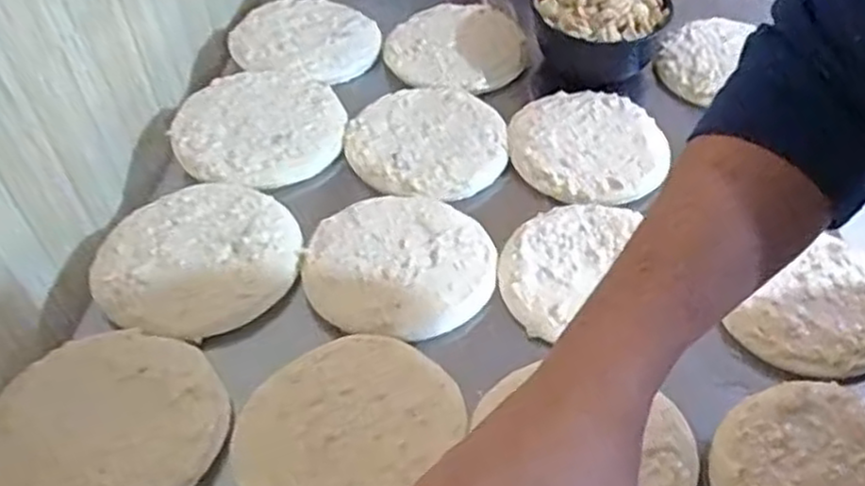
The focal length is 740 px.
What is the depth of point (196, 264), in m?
0.568
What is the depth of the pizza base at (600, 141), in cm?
70.1
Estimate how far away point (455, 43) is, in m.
0.790
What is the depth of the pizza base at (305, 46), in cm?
77.6
